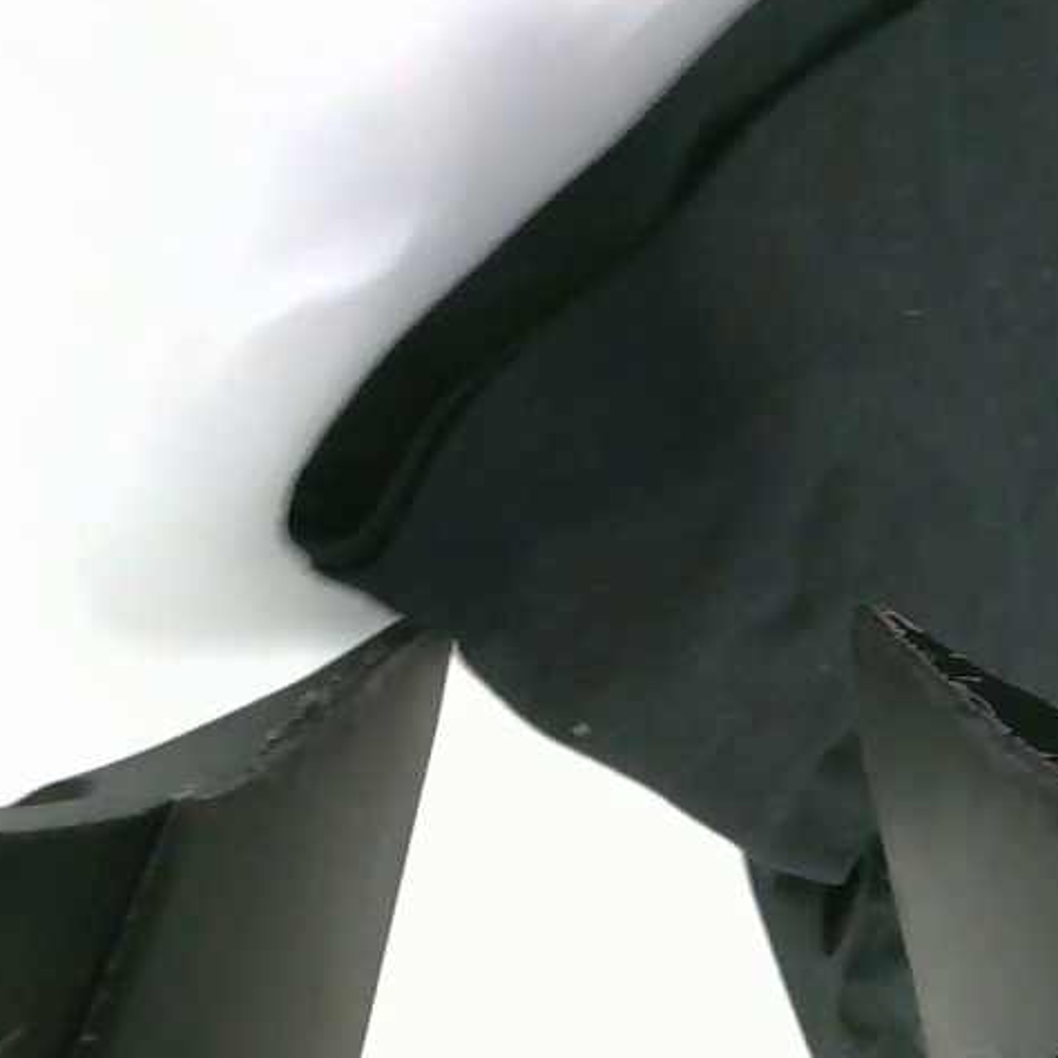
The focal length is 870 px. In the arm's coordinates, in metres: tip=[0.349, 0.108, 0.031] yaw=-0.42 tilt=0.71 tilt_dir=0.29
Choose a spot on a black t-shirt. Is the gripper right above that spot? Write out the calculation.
Black t-shirt: at (949, 311)
Going straight down, the gripper lands at: (587, 587)
Offset right in the image ≈ 0.092 m
Offset up in the image ≈ 0.041 m
Image right, in the arm's axes = (cos(yaw), sin(yaw)) = (cos(-0.42), sin(-0.42)) = (0.913, -0.408)
Image up, in the arm's axes = (-sin(yaw), cos(yaw)) = (0.408, 0.913)
Move = offset right · image right + offset up · image up = 0.092 · (0.913, -0.408) + 0.041 · (0.408, 0.913) = (0.101, 0.000) m
Goal = tip + move = (0.349, 0.108) + (0.101, 0.000) = (0.450, 0.108) m
Length of the move = √(0.101² + 0.000²) = 0.101 m
Lined up (within 0.02 m)? 0.101 ≥ 0.02, so no
